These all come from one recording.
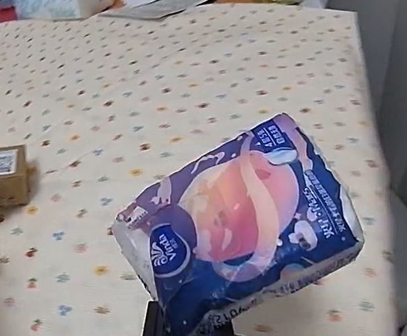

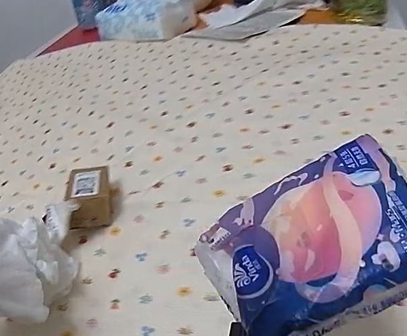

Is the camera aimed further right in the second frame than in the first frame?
No.
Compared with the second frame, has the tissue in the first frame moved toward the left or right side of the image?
Left.
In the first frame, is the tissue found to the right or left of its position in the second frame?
Left.
